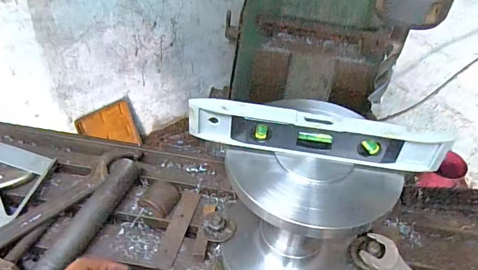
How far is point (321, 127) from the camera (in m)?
0.344
